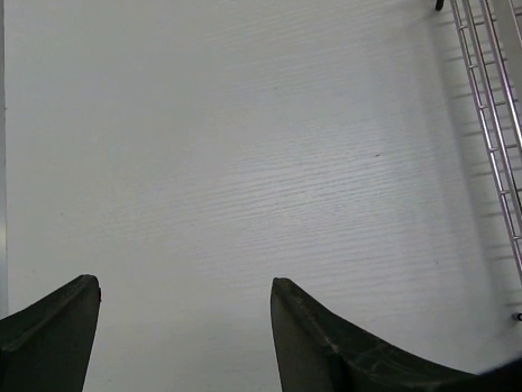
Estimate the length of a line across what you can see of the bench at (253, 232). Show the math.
Actual size ≈ 37.8 cm
Edge pixels: (7, 235), (502, 230)
Size in pixels = √((502 − 7)² + (235 − 230)²) = 495 px
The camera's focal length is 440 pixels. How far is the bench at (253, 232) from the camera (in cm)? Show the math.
Distance from the camera = focal length × actual size / size in pixels = 440 × 37.8 / 495 = 33.6 cm
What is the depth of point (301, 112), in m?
0.34
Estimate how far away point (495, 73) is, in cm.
31.5
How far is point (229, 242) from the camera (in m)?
0.33
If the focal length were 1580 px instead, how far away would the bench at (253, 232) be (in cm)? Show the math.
Distance from the camera = focal length × actual size / size in pixels = 1580 × 37.8 / 495 = 120.7 cm
